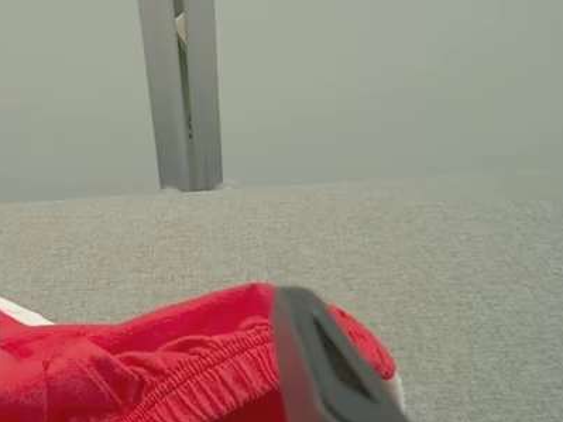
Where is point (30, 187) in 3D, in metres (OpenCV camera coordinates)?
(-0.295, -0.030, 0.794)

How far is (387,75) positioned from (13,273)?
50.0 cm

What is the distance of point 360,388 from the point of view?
0.298 ft

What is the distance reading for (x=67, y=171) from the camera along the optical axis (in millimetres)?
793

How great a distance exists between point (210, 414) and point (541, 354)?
17.7cm

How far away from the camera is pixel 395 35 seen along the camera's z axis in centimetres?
76.0

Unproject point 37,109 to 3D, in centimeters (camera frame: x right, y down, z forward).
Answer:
(-27.2, -11.7, 75.8)

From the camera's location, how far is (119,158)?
2.601 ft

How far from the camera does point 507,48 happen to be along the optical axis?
77.3cm

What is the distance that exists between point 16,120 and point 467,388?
0.614 m

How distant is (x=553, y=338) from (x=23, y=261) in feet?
0.917

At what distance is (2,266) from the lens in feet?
1.294

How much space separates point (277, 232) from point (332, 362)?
1.120 ft

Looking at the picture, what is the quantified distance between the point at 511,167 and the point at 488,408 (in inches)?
22.33

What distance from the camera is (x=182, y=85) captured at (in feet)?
2.531

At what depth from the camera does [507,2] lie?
753 mm

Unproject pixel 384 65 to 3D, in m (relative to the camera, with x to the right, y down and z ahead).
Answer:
(0.101, -0.148, 0.772)

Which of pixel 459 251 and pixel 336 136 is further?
pixel 336 136

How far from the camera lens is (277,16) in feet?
2.437
